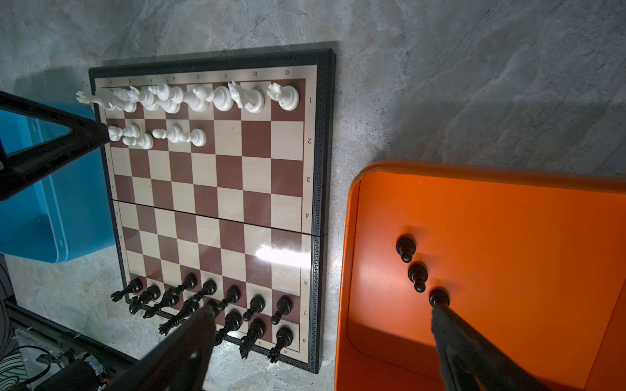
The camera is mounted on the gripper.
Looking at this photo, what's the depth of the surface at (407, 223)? Approx. 186 mm
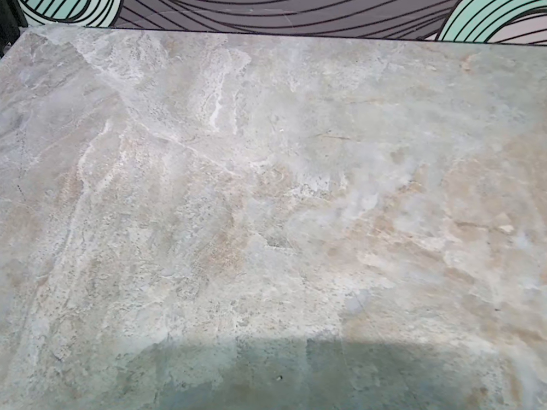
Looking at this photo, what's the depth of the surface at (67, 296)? Approx. 188 mm
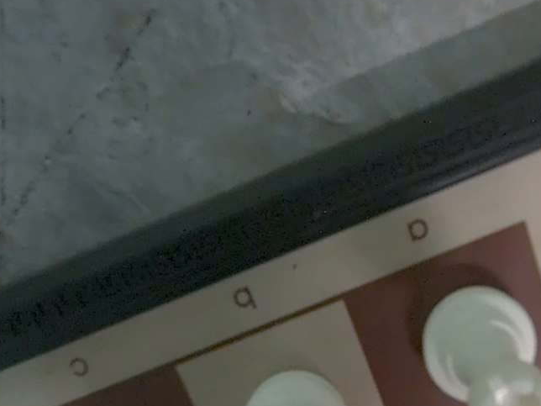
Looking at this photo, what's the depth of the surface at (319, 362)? Approx. 95 mm
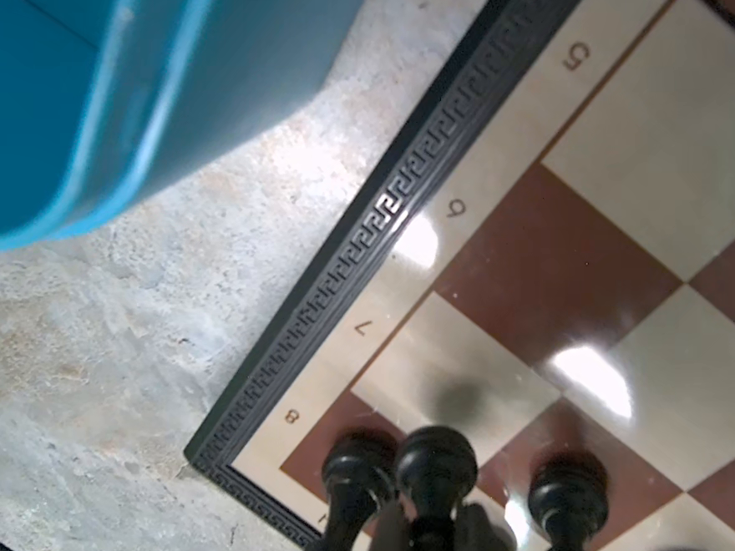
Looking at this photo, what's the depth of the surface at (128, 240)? Approx. 146 mm
